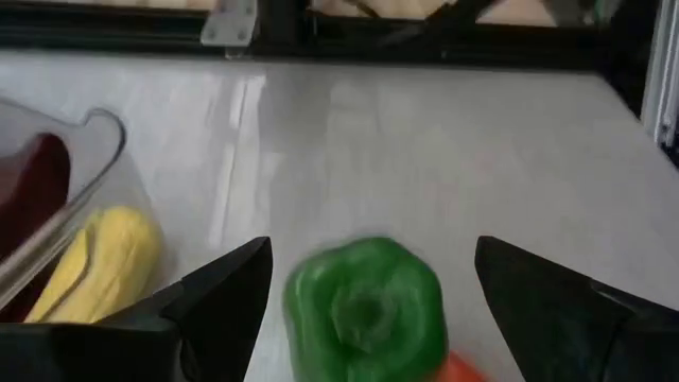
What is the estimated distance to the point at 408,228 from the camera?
24.3cm

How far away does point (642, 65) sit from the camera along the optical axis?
1.133 ft

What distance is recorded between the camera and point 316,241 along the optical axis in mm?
233

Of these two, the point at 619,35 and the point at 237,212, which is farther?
the point at 619,35

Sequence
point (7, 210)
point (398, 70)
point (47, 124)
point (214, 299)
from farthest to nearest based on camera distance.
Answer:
point (398, 70), point (47, 124), point (7, 210), point (214, 299)

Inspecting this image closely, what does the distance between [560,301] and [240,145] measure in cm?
25.0

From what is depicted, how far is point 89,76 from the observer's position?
1.014ft

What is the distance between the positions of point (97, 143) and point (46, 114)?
6.0 centimetres

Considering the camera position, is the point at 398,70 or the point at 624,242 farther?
the point at 398,70

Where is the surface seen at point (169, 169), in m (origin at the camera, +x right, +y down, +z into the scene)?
(-0.131, -0.019, 0.259)

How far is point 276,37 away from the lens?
33.8cm

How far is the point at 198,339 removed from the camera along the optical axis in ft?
0.212

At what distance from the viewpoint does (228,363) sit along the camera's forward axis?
0.077 meters

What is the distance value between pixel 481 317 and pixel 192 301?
193mm

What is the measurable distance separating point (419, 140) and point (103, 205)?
0.244 meters

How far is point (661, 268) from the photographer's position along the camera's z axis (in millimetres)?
237

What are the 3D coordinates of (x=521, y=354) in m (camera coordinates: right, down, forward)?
(0.044, 0.040, 0.084)

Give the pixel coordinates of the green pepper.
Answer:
(366,311)
